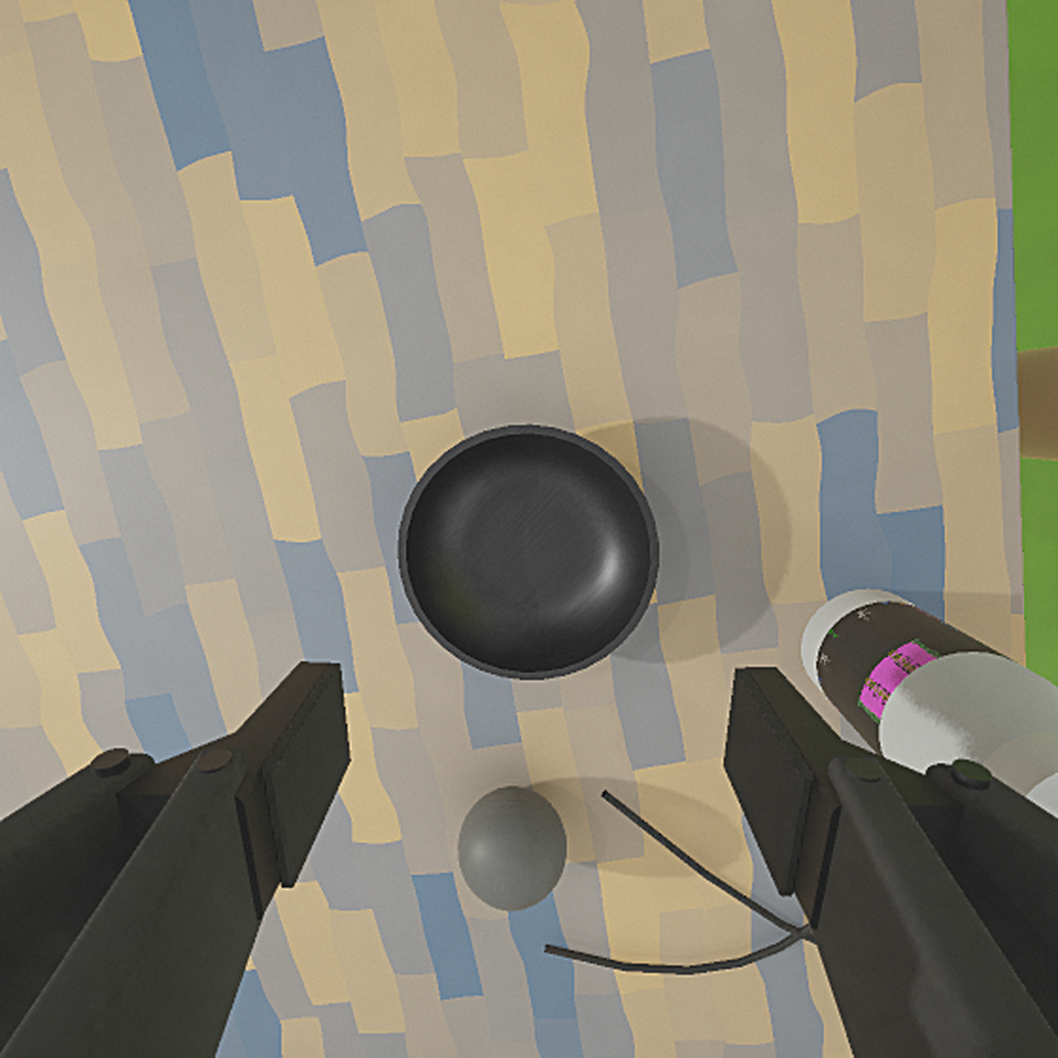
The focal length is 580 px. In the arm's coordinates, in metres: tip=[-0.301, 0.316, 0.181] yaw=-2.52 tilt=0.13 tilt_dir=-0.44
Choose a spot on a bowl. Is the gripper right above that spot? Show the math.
Bowl: at (528, 552)
Going straight down, the gripper lands at: (554, 572)
Error right in the picture ≈ -0.011 m
Error up in the picture ≈ 0.008 m
Picture right, in the arm's axes = (cos(yaw), sin(yaw)) = (cos(-2.52), sin(-2.52)) = (-0.813, -0.582)
Picture up, in the arm's axes = (-sin(yaw), cos(yaw)) = (0.582, -0.813)
Move = error right × picture right + error up × picture up = -0.011 × (-0.813, -0.582) + 0.008 × (0.582, -0.813) = (0.014, 0.000) m
New position = tip + move = (-0.301, 0.316) + (0.014, 0.000) = (-0.287, 0.316) m
Length of the move = √(0.014² + 0.000²) = 0.014 m
Lined up (within 0.02 m)? 0.014 < 0.02, so yes
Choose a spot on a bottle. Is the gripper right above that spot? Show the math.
Bottle: at (934, 692)
Going straight down, the gripper lands at: (554, 572)
Error right in the picture ≈ 0.102 m
Error up in the picture ≈ -0.012 m
Picture right, in the arm's axes = (cos(yaw), sin(yaw)) = (cos(-2.52), sin(-2.52)) = (-0.813, -0.582)
Picture up, in the arm's axes = (-sin(yaw), cos(yaw)) = (0.582, -0.813)
Move = error right × picture right + error up × picture up = 0.102 × (-0.813, -0.582) + (-0.012) × (0.582, -0.813) = (-0.090, -0.050) m
New position = tip + move = (-0.301, 0.316) + (-0.090, -0.050) = (-0.391, 0.266) m
Length of the move = √((-0.090)² + (-0.050)²) = 0.103 m
Lined up (within 0.02 m)? 0.103 ≥ 0.02, so no
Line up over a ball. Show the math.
Ball: at (512, 849)
Going straight down, the gripper lands at: (554, 572)
Error right in the picture ≈ -0.013 m
Error up in the picture ≈ -0.094 m
Picture right, in the arm's axes = (cos(yaw), sin(yaw)) = (cos(-2.52), sin(-2.52)) = (-0.813, -0.582)
Picture up, in the arm's axes = (-sin(yaw), cos(yaw)) = (0.582, -0.813)
Move = error right × picture right + error up × picture up = -0.013 × (-0.813, -0.582) + (-0.094) × (0.582, -0.813) = (-0.044, 0.084) m
New position = tip + move = (-0.301, 0.316) + (-0.044, 0.084) = (-0.345, 0.400) m
Length of the move = √((-0.044)² + 0.084²) = 0.095 m
Lined up before the move (within 0.02 m)? 0.095 ≥ 0.02, so no
